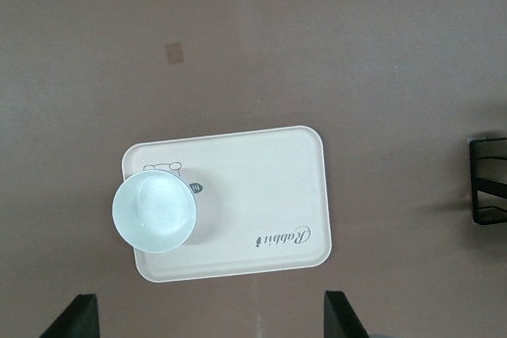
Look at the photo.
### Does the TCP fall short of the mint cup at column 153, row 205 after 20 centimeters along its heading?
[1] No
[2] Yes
2

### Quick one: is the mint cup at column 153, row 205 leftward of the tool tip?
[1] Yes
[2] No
1

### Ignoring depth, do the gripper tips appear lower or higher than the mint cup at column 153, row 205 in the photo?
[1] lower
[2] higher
1

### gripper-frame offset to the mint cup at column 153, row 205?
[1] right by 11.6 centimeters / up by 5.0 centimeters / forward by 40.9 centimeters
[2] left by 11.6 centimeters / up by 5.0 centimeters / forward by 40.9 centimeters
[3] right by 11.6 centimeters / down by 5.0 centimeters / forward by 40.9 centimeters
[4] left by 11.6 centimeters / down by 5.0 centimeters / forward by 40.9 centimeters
4

